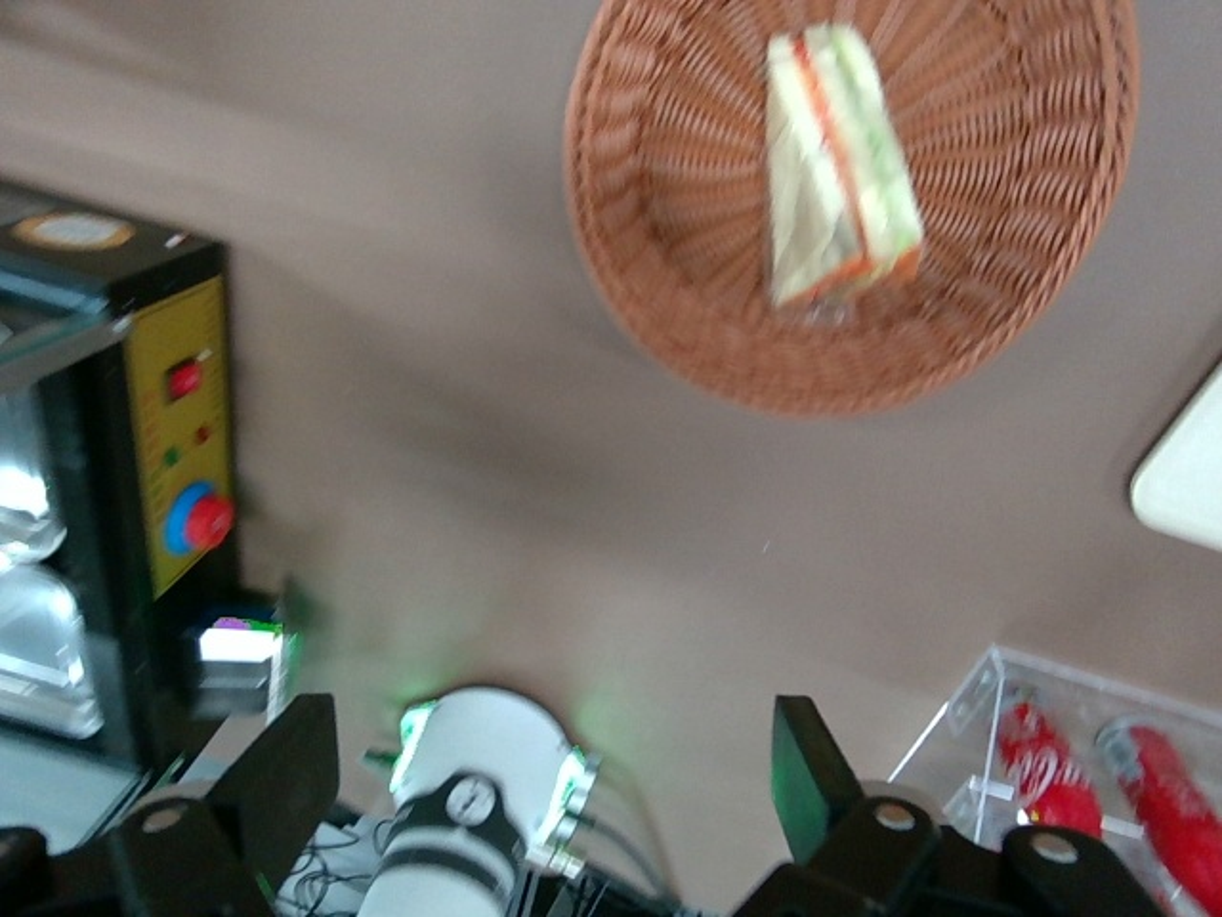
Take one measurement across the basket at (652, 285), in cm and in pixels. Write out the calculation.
Physical span ~ 28.9 cm
Edge pixels: (571, 208), (1108, 208)
Span in the image = 1108 - 571 = 537 px
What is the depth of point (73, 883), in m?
0.099
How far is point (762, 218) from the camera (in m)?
0.457
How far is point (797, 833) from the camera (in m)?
0.128
